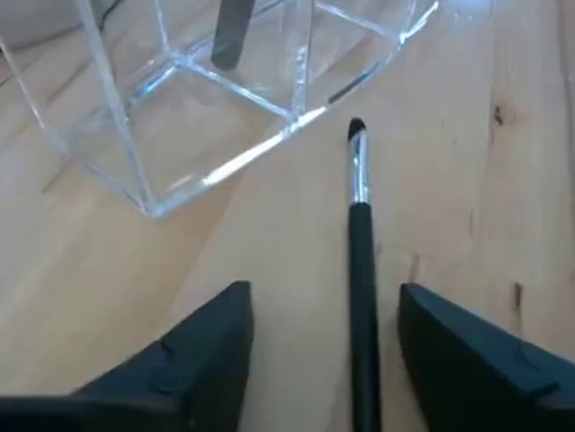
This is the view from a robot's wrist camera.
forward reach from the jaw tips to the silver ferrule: 0.043 metres
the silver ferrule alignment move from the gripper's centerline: Right by 0.012 metres and up by 0.033 metres
